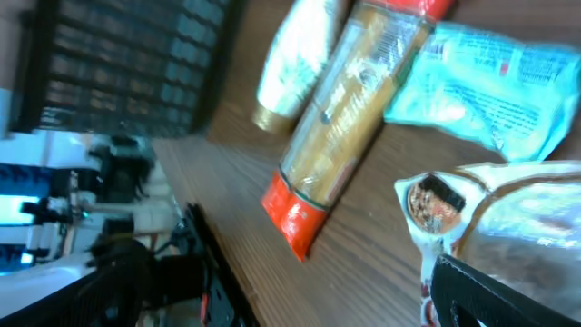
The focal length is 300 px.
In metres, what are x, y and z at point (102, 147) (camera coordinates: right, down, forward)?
(-2.282, -0.179, 3.594)

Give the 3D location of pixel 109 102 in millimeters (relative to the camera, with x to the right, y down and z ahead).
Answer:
(-267, -90, 438)

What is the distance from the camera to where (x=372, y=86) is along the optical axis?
25.0 centimetres

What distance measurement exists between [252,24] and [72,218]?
259.2cm

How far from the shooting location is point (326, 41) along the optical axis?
0.32m

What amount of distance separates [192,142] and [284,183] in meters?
0.38

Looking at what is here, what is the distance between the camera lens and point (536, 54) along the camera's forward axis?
6.39 inches

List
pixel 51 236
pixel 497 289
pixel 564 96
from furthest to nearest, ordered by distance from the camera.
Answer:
1. pixel 51 236
2. pixel 564 96
3. pixel 497 289

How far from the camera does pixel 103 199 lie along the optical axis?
10.819ft

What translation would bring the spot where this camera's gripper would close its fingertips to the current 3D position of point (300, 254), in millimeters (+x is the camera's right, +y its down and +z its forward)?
(13, 62, 213)

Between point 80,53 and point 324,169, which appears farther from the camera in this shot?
point 80,53

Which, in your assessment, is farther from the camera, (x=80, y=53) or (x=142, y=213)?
(x=142, y=213)

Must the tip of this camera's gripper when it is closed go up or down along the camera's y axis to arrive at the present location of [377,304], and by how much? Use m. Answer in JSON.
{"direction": "down", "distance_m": 0.086}

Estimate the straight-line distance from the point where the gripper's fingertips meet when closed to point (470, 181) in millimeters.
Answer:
143

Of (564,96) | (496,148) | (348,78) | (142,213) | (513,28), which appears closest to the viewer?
(564,96)

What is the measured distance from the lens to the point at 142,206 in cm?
328.4

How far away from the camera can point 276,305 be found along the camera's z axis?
1.131ft

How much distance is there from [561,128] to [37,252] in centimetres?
301.1

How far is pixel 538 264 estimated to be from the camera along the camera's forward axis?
0.17 meters

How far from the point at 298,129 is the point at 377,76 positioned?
3.97 inches

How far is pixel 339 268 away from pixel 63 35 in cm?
43.6

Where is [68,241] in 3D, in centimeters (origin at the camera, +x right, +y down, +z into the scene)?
(-175.2, 63.0, 232.9)

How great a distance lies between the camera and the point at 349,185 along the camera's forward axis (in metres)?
0.29

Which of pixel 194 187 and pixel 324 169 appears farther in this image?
pixel 194 187

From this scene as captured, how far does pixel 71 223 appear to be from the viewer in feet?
7.68

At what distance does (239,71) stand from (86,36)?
218mm

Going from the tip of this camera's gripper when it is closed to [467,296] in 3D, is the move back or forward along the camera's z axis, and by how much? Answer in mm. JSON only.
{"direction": "back", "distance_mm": 19}
